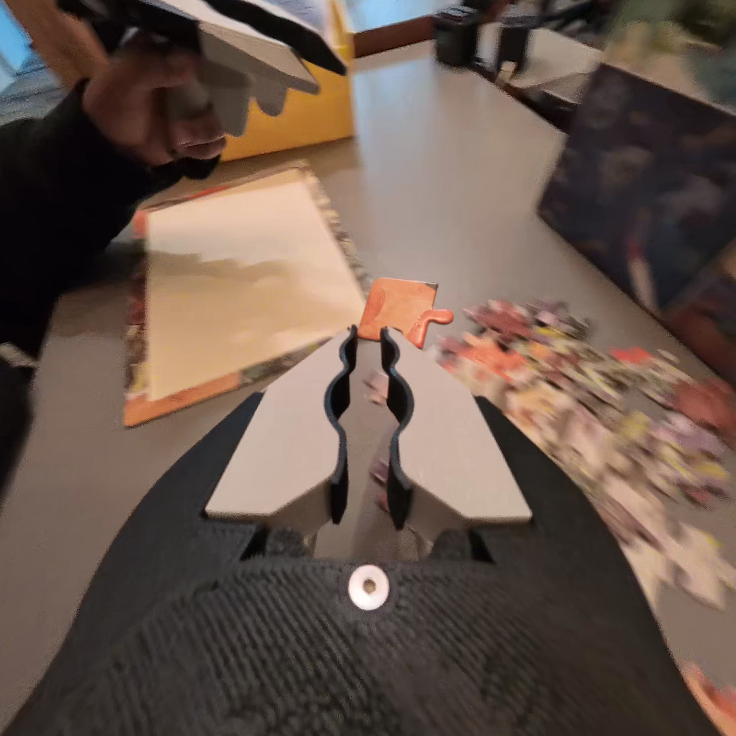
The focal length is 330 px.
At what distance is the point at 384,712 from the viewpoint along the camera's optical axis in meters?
0.04

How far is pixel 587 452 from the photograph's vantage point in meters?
0.19

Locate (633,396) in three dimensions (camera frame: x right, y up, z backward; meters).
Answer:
(0.170, -0.018, -0.209)

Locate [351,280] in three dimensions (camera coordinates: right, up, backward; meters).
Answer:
(-0.015, 0.080, -0.294)

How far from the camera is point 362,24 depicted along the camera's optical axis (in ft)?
1.94

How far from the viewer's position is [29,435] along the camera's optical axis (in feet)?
0.82

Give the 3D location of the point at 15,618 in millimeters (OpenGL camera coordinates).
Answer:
(-196, -139, -189)

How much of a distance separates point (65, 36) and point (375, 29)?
4.586 ft

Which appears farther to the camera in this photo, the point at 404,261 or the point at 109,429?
the point at 404,261

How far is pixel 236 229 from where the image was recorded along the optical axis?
35.6 centimetres

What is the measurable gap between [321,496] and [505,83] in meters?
0.62

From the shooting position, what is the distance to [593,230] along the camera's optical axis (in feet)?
0.86

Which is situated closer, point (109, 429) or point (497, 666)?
point (497, 666)

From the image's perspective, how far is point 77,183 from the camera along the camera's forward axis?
26.6 centimetres

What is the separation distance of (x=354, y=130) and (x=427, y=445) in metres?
0.48

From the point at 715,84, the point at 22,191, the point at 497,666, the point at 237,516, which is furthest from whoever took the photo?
the point at 22,191

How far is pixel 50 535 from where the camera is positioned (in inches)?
8.29

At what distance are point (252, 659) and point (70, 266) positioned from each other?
0.42m

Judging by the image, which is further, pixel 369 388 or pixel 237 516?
pixel 369 388

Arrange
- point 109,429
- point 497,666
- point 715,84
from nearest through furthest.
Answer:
point 497,666 < point 715,84 < point 109,429

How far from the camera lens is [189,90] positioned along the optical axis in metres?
0.22

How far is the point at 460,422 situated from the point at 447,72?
0.64m

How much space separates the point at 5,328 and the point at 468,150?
0.55m
